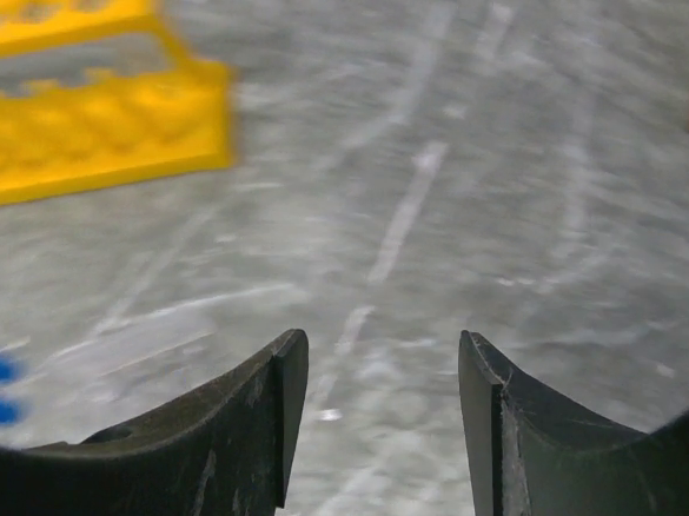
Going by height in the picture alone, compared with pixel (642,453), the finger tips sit higher.
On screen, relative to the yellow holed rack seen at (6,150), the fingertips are lower.
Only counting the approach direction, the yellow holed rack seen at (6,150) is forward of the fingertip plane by 0.207 meters.
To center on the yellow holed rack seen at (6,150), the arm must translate left.
